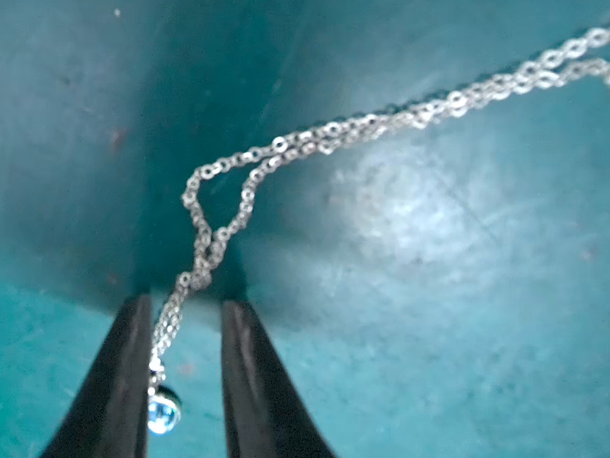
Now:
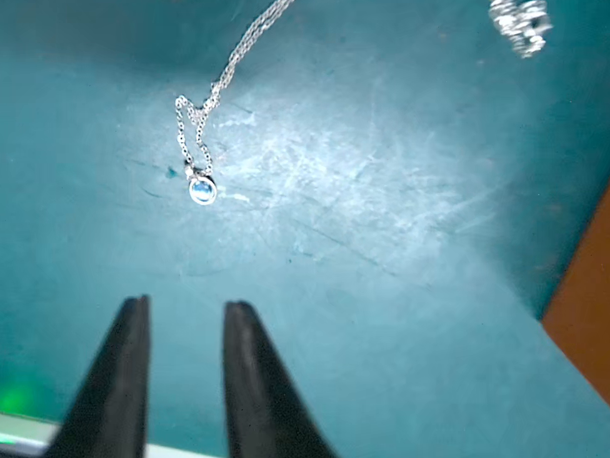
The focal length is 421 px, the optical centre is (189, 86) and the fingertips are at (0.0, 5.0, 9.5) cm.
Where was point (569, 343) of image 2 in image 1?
out of view
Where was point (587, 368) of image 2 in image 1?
out of view
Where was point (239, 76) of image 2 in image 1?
[223, 272]
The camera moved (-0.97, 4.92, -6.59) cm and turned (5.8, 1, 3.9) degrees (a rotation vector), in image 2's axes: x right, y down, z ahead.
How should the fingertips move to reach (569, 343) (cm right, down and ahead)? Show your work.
Match in image 1: out of view, so can't triangulate
Estimated depth ≈ 15.6 cm
Right of the camera ≈ 14.2 cm
Down from the camera ≈ 9.0 cm
Offset = (right, down, depth) - fingertips = (14.2, 9.0, 15.6) - (0.0, 5.0, 9.5) = (14.2, 4.0, 6.1) cm
Between the fingers? no
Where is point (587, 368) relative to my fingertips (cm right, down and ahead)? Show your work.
Match in image 1: out of view, so can't triangulate
Estimated depth ≈ 14.8 cm
Right of the camera ≈ 14.1 cm
Down from the camera ≈ 9.3 cm
Offset = (right, down, depth) - fingertips = (14.1, 9.3, 14.8) - (0.0, 5.0, 9.5) = (14.1, 4.3, 5.3) cm
Between the fingers? no
